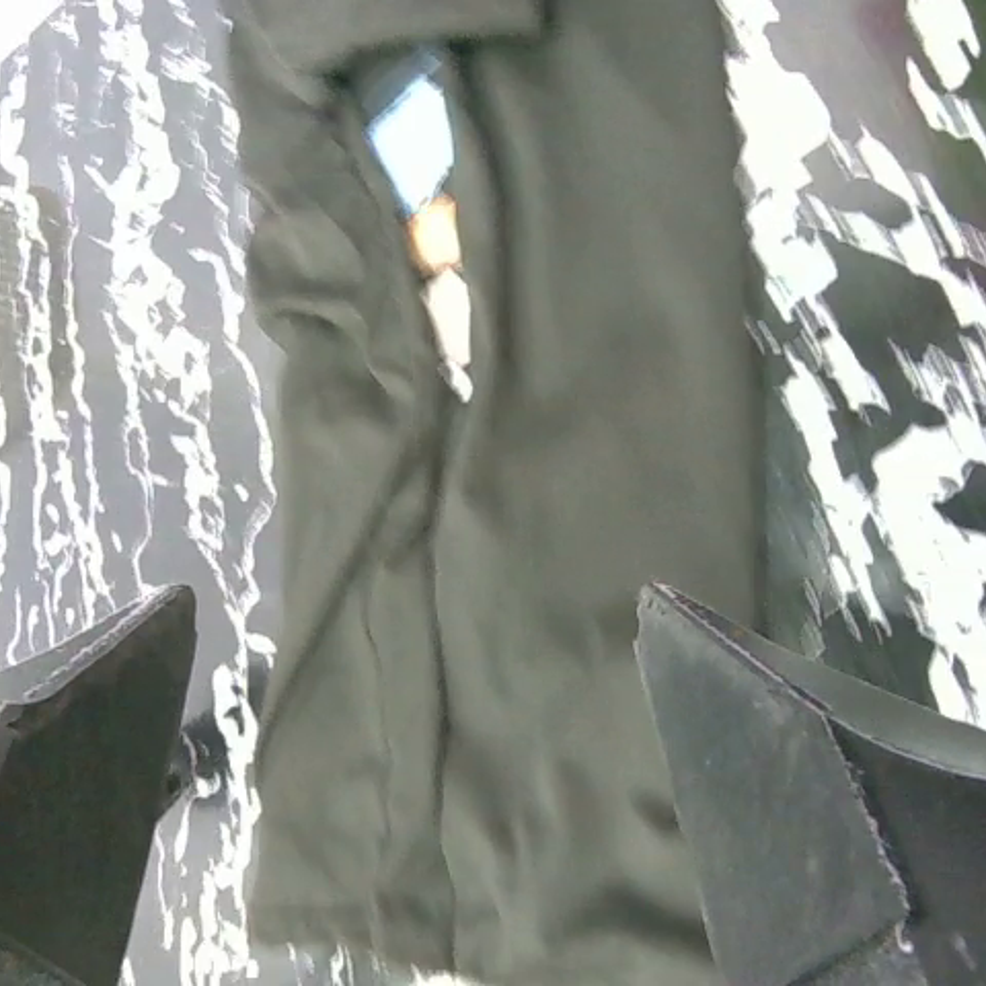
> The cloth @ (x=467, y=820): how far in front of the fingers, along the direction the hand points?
Estimated 0.9 inches.
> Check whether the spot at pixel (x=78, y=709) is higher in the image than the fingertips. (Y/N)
N.
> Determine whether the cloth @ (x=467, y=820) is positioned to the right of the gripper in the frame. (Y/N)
Y
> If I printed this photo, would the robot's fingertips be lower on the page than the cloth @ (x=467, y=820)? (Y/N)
N.
